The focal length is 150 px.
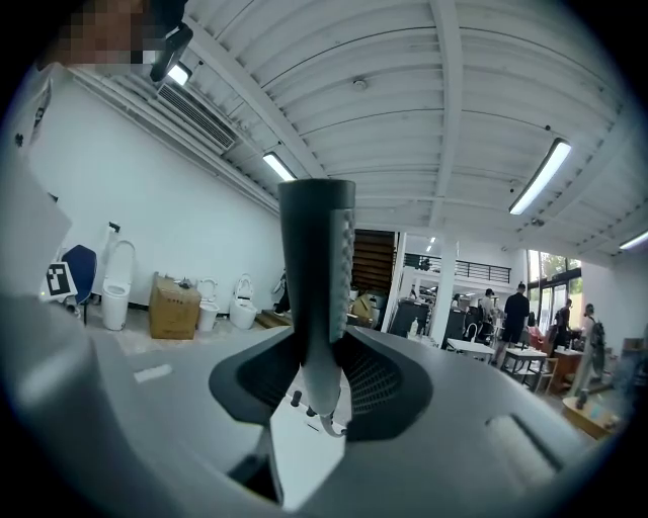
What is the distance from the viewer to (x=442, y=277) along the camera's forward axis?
88.46 inches

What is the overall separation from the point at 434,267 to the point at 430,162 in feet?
26.337

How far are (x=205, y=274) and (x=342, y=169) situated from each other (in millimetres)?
2940

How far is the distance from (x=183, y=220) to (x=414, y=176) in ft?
11.608

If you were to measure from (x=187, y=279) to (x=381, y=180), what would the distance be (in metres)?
3.522

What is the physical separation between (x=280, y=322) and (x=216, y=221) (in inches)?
98.72

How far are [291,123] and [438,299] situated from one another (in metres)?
3.363

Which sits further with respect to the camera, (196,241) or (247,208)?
(247,208)

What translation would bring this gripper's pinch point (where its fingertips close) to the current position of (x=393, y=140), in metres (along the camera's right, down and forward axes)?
(0.795, -1.327, 1.286)

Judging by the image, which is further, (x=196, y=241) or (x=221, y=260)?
(x=221, y=260)

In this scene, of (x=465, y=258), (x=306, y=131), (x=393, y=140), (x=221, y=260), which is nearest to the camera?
(x=393, y=140)

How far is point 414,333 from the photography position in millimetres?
2096

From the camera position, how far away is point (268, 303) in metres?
3.821

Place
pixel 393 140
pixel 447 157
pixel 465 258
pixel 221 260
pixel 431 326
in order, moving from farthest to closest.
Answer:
pixel 465 258 → pixel 221 260 → pixel 431 326 → pixel 393 140 → pixel 447 157

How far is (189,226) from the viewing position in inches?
80.22

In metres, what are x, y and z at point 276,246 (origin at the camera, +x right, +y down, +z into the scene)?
(-1.175, -0.193, 3.822)

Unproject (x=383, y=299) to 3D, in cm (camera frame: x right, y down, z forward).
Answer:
(148.7, 113.9, 354.8)

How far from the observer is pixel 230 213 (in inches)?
104.21

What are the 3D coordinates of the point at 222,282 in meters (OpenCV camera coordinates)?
(-1.978, 0.570, 2.676)

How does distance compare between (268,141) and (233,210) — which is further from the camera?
(233,210)

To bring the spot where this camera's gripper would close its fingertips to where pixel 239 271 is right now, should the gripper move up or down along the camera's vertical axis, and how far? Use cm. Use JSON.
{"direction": "down", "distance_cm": 32.2}

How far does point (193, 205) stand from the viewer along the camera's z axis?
2.036 m

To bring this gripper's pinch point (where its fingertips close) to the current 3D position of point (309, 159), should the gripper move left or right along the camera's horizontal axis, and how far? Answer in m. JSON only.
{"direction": "left", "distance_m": 0.179}

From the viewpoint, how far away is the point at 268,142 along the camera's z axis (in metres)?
1.844

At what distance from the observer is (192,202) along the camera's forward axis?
6.594 feet

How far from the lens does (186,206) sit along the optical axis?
193.8cm

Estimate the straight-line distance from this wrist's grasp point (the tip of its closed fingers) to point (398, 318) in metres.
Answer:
3.114
